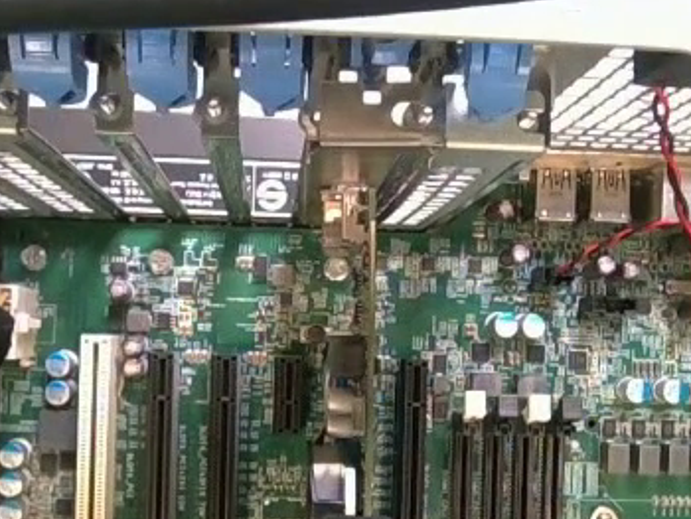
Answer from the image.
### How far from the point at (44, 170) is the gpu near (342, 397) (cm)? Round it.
around 9 centimetres

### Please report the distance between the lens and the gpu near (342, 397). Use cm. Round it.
around 20 centimetres

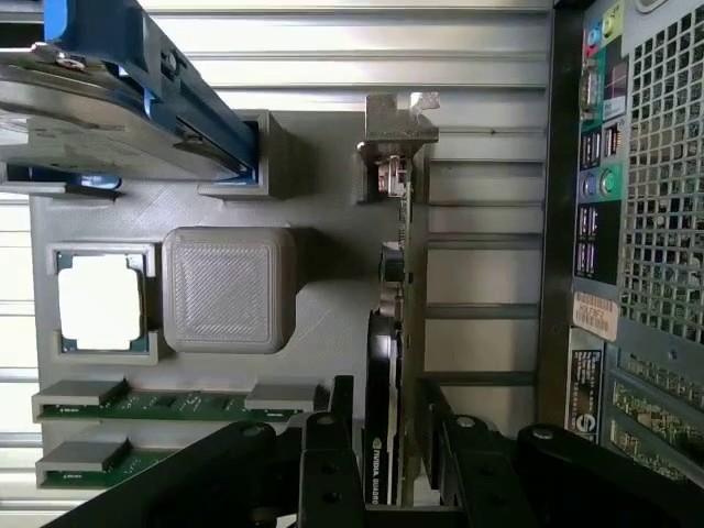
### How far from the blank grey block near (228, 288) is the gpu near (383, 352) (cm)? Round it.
around 8 centimetres

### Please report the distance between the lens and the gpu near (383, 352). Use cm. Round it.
around 16 centimetres

